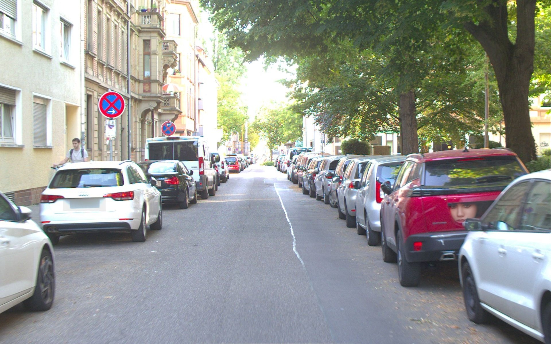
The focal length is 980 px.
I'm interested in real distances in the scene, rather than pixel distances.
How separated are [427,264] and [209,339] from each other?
145 inches

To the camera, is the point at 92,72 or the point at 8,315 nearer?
the point at 8,315

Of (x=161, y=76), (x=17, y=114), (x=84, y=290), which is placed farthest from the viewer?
(x=161, y=76)

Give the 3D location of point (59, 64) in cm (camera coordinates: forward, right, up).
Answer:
(2961, -644, 311)

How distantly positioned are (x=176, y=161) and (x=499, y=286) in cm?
2086

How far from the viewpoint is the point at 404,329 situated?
8792mm

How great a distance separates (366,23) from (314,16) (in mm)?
5665

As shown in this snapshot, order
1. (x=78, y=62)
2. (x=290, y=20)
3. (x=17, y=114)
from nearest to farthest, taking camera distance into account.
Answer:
1. (x=17, y=114)
2. (x=290, y=20)
3. (x=78, y=62)

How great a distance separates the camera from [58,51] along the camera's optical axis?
29.6m

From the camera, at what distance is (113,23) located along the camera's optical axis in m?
40.3

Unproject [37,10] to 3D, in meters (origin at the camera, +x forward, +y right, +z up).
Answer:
(26.80, -6.44, 4.28)

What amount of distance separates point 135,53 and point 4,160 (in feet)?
78.8

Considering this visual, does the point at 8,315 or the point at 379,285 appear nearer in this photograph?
the point at 8,315

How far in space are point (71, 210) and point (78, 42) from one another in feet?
58.4

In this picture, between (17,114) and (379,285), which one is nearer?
(379,285)

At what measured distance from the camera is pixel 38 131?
2681 centimetres

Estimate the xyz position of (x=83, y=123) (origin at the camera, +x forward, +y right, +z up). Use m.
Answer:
(34.13, -6.61, 1.55)

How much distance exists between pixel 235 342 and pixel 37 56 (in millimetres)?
20282

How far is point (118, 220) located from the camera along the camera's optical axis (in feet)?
53.8

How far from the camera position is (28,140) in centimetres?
2603

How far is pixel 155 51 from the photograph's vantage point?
170ft

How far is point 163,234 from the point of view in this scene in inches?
760

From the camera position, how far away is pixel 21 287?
8790mm
